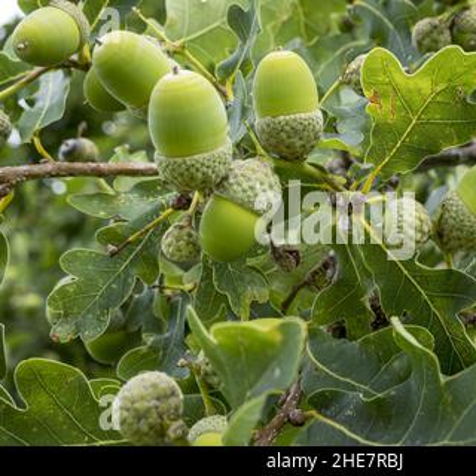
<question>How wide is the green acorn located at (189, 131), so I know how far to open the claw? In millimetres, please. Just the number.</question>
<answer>17</answer>
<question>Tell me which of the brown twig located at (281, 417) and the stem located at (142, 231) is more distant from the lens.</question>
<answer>stem</answer>
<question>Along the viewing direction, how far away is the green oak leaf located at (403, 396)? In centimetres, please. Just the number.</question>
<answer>30.8</answer>
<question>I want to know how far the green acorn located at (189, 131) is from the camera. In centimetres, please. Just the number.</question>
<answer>31.0</answer>
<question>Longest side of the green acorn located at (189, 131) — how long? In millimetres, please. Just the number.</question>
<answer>27</answer>
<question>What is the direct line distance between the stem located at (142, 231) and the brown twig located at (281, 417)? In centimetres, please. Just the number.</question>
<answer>8.6</answer>
